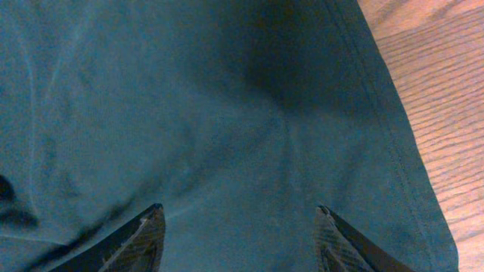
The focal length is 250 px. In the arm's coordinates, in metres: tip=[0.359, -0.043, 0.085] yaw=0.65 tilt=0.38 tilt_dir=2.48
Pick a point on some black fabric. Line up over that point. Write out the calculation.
Black fabric: at (210, 106)
Spot straight below the gripper: (252, 172)
Offset right in the image ≈ -0.033 m
Offset up in the image ≈ 0.050 m
Image right, in the arm's axes = (cos(yaw), sin(yaw)) = (cos(0.65), sin(0.65)) = (0.796, 0.605)
Image up, in the arm's axes = (-sin(yaw), cos(yaw)) = (-0.605, 0.796)
Move = offset right × image right + offset up × image up = -0.033 × (0.796, 0.605) + 0.050 × (-0.605, 0.796) = (-0.057, 0.020) m
Goal = tip + move = (0.359, -0.043) + (-0.057, 0.020) = (0.302, -0.023) m
Length of the move = √((-0.057)² + 0.020²) = 0.060 m
Already lined up (within 0.02 m)? 0.060 ≥ 0.02, so no
